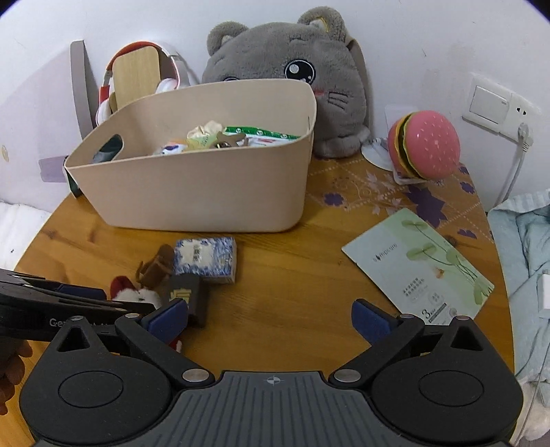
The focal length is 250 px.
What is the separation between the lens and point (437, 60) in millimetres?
257

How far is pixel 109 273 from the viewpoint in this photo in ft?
0.86

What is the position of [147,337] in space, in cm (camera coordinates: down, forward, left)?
(3.1, 7.2, 4.0)

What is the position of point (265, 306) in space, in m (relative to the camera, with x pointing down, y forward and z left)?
(0.059, 0.230, 0.007)

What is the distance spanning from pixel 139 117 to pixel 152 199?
8.30 inches

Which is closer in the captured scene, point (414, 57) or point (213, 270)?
point (213, 270)

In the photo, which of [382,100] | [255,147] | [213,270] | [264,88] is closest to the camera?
[255,147]

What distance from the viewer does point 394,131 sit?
27.7 centimetres

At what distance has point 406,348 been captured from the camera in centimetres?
6.9

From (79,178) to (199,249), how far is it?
16.4 cm

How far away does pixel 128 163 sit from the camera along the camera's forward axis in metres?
0.20

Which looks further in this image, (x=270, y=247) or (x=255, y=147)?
(x=270, y=247)

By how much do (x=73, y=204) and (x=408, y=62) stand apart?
1.970ft

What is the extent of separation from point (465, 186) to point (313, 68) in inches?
11.65

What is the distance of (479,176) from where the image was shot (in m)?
0.37

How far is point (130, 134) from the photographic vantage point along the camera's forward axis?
343 mm

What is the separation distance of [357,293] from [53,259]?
0.41 meters

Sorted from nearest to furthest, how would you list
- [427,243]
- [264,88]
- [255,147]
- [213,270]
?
[255,147]
[213,270]
[427,243]
[264,88]

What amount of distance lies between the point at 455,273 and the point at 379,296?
0.10 m

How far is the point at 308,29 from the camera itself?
0.867 ft

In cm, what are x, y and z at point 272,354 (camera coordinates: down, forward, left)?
(9.4, 20.1, 0.0)

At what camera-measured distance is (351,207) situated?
0.991ft

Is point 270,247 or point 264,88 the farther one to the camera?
point 264,88
